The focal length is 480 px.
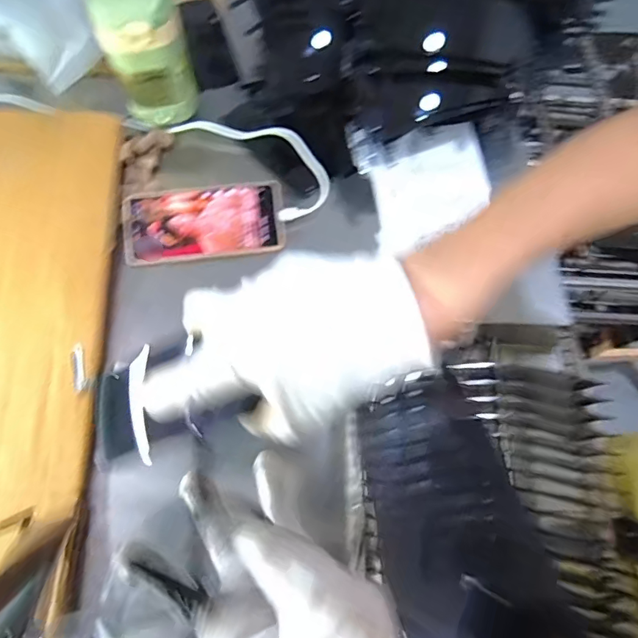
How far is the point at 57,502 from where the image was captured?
402 mm

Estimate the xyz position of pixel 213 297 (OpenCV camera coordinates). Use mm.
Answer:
(-60, -12, 267)

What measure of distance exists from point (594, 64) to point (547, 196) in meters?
0.589

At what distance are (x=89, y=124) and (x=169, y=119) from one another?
0.287ft

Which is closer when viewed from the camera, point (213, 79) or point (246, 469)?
point (246, 469)

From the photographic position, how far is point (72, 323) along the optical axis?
446mm

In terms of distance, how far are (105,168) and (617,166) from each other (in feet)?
1.539

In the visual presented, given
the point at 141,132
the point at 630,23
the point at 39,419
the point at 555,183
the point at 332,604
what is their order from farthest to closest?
the point at 630,23, the point at 141,132, the point at 39,419, the point at 555,183, the point at 332,604

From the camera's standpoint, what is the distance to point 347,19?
1.531 ft

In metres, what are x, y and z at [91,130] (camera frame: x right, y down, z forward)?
(-0.254, -0.210, 0.516)

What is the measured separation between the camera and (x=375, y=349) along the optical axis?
0.249 m

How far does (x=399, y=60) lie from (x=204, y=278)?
0.988 feet

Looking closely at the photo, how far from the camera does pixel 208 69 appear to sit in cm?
70.3

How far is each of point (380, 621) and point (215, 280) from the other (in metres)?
0.413

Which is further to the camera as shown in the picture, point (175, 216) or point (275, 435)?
point (175, 216)

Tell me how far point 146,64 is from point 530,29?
406 millimetres

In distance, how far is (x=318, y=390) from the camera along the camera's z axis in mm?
250

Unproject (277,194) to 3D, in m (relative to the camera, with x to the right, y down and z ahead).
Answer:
(-0.045, -0.134, 0.503)

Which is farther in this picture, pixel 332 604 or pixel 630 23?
pixel 630 23

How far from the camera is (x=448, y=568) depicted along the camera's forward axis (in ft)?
0.891

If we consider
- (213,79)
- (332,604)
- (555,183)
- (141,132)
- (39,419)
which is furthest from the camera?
(213,79)

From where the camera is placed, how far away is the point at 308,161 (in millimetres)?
536

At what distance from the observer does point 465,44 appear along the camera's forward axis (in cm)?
53.4
